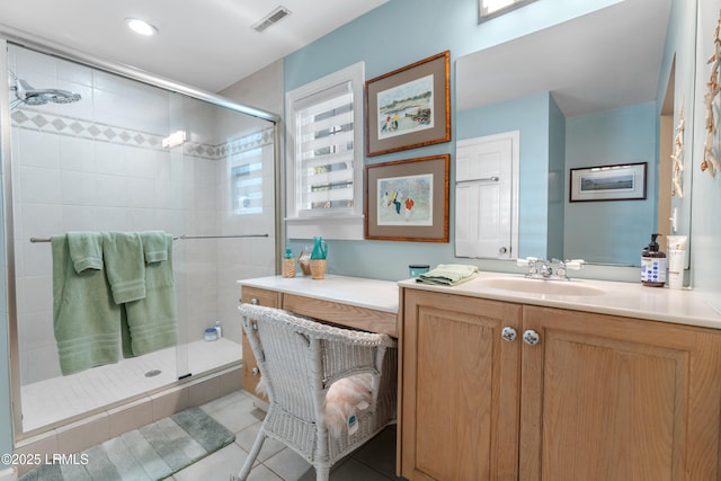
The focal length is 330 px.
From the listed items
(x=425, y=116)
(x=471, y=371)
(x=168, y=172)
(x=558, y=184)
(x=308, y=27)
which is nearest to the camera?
(x=471, y=371)

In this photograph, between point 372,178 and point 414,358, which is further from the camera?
point 372,178

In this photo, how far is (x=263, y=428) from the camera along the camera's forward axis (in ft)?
4.55

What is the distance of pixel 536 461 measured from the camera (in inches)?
38.8

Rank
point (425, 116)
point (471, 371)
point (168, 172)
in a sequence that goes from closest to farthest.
point (471, 371)
point (425, 116)
point (168, 172)

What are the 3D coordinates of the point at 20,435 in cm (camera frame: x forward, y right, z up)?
(152, -156, -90)

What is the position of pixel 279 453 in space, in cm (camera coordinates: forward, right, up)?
(164, -40, -106)

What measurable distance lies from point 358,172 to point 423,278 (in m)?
1.00

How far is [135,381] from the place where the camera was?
218cm

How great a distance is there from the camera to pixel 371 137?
199 centimetres

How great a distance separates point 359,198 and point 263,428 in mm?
1314

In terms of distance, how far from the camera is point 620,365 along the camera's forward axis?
85 cm

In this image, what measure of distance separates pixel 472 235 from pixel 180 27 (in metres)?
2.21

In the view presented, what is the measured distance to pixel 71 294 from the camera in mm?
1645

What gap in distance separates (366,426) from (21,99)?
8.86 feet

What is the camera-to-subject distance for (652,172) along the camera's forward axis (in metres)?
1.20

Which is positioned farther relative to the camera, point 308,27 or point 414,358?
point 308,27

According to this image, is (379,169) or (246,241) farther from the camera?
(246,241)

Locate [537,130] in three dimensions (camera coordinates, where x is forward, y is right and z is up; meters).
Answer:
(1.43, 0.77, 0.48)

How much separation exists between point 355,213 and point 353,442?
1244 mm

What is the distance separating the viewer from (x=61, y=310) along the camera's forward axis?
163 centimetres

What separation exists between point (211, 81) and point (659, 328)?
3.36 meters

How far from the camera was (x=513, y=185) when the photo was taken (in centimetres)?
147
